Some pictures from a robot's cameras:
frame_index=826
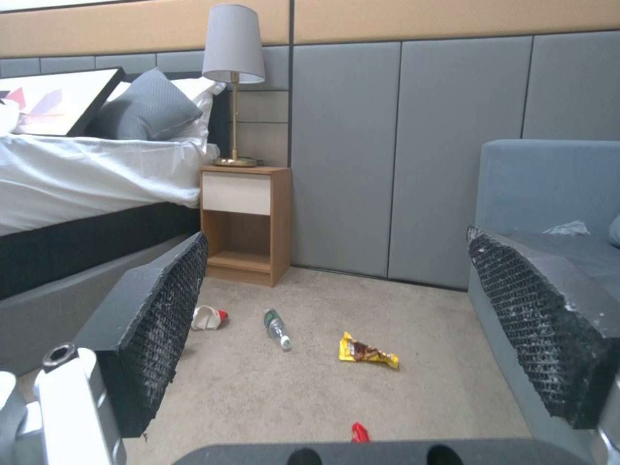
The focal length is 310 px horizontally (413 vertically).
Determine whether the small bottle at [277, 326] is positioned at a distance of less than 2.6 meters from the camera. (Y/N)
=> Y.
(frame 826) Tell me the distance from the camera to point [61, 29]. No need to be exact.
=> Around 2.1 meters.
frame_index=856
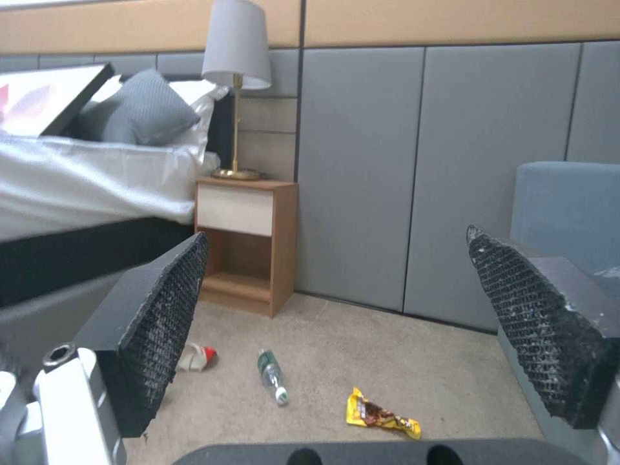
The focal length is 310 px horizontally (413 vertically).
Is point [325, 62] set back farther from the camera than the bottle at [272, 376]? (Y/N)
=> Y.
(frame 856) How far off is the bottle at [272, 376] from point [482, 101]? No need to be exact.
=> Around 1.1 meters.
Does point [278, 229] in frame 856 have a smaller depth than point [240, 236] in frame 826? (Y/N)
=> Y.
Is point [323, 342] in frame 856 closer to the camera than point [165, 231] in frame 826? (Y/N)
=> Y.
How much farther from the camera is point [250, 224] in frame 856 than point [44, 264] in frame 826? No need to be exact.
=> 0.4 meters.
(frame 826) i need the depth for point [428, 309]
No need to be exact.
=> Around 1.3 meters.
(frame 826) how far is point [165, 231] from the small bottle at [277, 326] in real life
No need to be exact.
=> Around 0.6 meters.
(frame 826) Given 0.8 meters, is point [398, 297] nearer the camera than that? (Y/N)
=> N.
